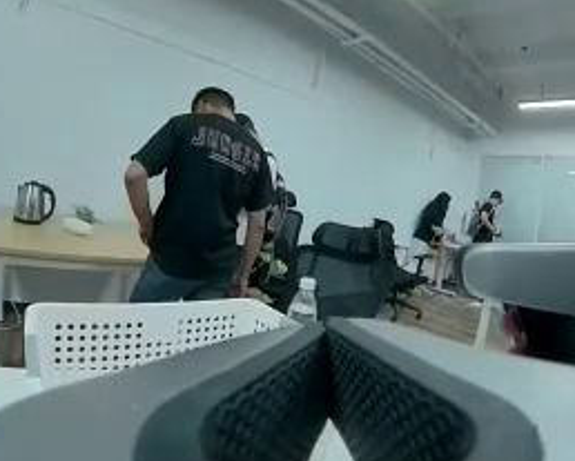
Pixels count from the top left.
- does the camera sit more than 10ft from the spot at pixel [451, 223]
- yes
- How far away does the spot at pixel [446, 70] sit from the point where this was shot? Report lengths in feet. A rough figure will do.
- 14ft
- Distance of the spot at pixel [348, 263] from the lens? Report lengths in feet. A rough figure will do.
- 5ft
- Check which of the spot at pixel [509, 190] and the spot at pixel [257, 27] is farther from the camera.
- the spot at pixel [509, 190]
